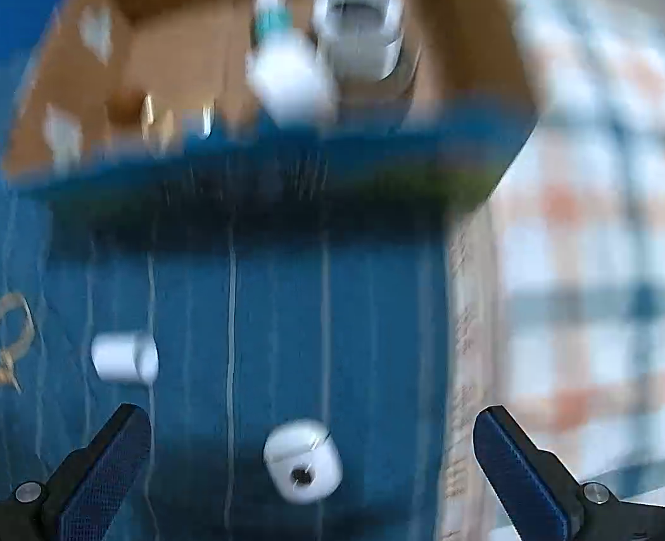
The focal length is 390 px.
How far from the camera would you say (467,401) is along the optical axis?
0.235 meters

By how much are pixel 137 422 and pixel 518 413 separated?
230 millimetres

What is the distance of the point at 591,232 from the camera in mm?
243

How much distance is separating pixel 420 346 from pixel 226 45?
0.991ft

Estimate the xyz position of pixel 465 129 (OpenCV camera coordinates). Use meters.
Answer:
(0.062, -0.065, 0.165)

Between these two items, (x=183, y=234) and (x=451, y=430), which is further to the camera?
(x=183, y=234)

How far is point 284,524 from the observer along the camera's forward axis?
23.0 cm

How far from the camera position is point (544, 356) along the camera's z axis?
9.16 inches

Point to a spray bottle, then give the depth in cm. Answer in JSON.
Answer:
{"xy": [273, 15], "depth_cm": 27.6}

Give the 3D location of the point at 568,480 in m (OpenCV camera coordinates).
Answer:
(0.053, 0.045, 0.066)

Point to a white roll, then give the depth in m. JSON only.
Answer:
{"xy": [292, 85], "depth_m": 0.223}

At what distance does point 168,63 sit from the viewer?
31.1cm

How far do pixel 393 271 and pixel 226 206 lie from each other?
0.402 ft

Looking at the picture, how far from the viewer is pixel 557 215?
24.9 centimetres

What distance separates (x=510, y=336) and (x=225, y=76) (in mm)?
303

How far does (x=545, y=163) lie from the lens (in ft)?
0.840

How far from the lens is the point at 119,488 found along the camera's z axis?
0.078 meters

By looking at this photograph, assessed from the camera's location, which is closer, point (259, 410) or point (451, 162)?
point (451, 162)

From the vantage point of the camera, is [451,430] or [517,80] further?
[451,430]
